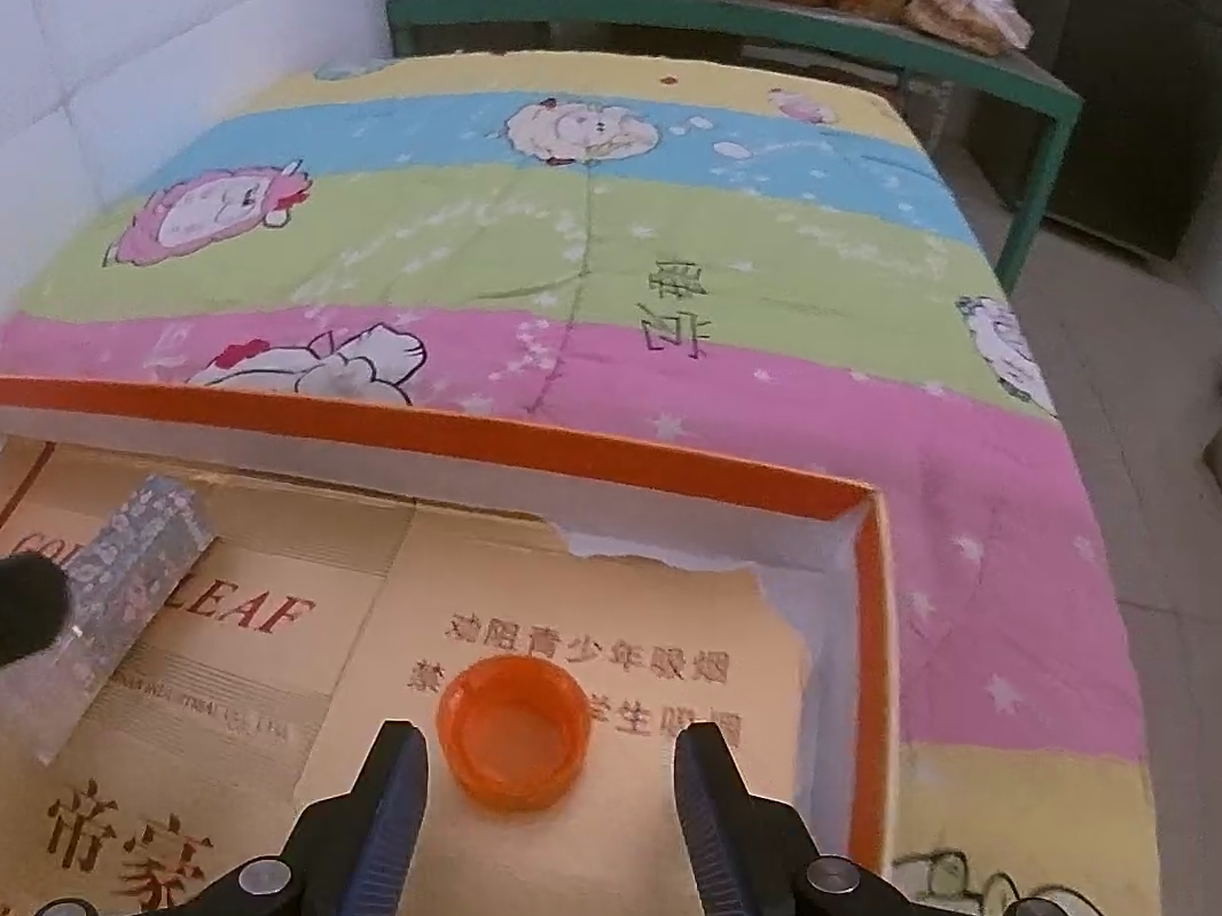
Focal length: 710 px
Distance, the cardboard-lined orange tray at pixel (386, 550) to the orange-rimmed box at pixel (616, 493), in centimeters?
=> Roughly 6 centimetres in a straight line.
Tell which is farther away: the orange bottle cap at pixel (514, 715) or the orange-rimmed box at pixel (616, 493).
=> The orange-rimmed box is more distant.
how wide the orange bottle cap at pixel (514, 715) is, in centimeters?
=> Close to 3 centimetres.
